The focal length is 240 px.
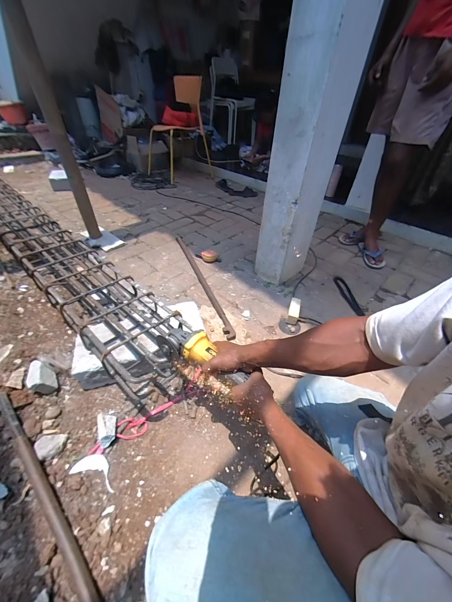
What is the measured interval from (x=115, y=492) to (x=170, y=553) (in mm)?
461

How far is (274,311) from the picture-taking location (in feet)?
3.468

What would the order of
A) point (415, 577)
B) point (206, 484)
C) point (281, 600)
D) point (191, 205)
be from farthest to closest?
point (191, 205), point (206, 484), point (281, 600), point (415, 577)

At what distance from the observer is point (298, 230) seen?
39.83 inches

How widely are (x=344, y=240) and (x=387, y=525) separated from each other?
1.631 metres

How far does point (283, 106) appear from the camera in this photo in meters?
0.810

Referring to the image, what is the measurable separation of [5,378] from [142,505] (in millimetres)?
558

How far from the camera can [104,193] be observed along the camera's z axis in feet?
7.351

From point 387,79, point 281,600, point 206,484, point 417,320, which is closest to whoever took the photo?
point 281,600

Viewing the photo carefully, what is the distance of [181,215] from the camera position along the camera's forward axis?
6.191 feet

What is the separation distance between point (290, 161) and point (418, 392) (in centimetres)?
83.4

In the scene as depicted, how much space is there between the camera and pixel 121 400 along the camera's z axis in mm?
740

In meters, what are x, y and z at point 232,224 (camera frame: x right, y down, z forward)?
(0.046, -0.577, 1.800)

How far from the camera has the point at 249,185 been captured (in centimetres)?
249.2

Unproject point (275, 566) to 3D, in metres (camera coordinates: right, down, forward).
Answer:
(0.043, 0.234, 0.211)

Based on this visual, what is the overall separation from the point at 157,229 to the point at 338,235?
126.9cm

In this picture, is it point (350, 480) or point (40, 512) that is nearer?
point (350, 480)

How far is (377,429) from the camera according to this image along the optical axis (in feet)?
1.427

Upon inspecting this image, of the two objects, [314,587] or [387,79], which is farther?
[387,79]

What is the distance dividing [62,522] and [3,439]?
26.7 cm

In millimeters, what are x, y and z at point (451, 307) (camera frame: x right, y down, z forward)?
(211, 6, 225)

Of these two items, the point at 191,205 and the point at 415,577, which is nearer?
the point at 415,577

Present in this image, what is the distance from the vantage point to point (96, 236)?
1.496 m
